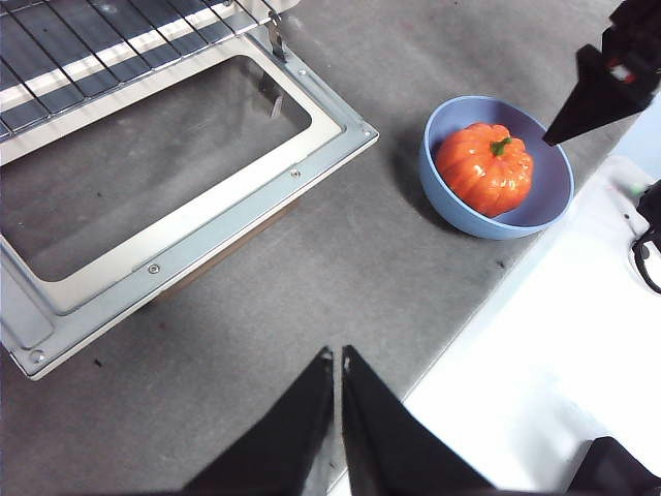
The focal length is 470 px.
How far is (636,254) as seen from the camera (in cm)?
46.0

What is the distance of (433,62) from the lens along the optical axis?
20.32 inches

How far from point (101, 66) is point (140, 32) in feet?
0.128

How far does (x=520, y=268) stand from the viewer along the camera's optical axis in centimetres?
42.0

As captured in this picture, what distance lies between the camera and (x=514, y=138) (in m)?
0.403

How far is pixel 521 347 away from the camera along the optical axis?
1.258ft

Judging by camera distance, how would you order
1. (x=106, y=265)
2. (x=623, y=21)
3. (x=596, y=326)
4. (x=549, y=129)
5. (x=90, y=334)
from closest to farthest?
1. (x=90, y=334)
2. (x=106, y=265)
3. (x=623, y=21)
4. (x=549, y=129)
5. (x=596, y=326)

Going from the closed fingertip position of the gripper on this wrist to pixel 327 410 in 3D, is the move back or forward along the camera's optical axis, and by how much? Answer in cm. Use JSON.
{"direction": "back", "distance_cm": 4.0}

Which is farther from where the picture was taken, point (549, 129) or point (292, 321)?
point (549, 129)

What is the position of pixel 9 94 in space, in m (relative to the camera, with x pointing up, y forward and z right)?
(0.101, 0.306, -0.214)

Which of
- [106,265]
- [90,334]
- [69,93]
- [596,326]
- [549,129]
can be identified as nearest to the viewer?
[90,334]

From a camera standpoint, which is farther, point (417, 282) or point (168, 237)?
point (417, 282)

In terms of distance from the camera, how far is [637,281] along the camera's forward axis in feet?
1.472

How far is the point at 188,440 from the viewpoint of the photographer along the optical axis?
0.291 meters

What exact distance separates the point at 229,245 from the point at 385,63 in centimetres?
29.0

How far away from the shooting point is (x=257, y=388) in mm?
316

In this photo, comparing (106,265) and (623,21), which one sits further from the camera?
(623,21)

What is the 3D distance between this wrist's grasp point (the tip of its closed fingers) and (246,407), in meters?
0.201

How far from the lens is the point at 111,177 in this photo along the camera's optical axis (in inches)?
13.97

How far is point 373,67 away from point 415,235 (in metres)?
0.196

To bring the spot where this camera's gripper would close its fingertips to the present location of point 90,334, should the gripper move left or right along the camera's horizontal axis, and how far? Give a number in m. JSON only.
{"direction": "left", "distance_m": 0.139}

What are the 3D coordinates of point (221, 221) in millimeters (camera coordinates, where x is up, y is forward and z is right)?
(18, 318, -79)

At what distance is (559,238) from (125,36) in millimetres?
407

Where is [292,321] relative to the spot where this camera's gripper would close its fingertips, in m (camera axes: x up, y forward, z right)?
(-0.027, 0.210, -0.033)

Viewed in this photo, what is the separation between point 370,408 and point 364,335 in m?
0.270

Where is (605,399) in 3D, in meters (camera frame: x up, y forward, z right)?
(-0.122, 0.382, 0.217)
